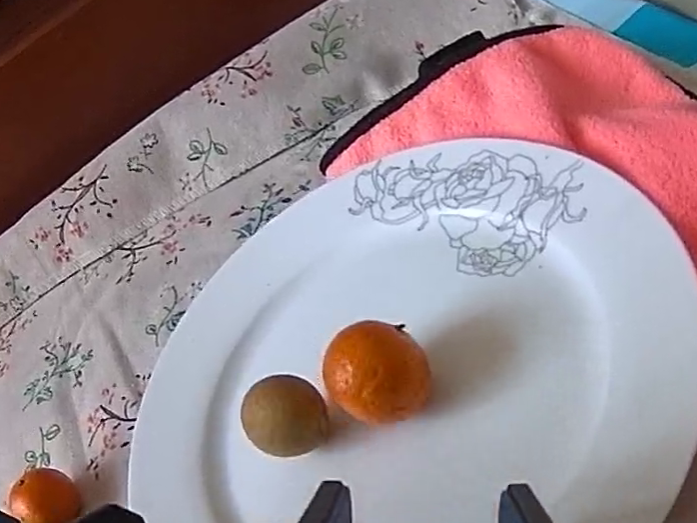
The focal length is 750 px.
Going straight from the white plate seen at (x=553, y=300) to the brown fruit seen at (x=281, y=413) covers 4 inches.
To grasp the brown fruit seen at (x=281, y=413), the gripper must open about 1 inch.
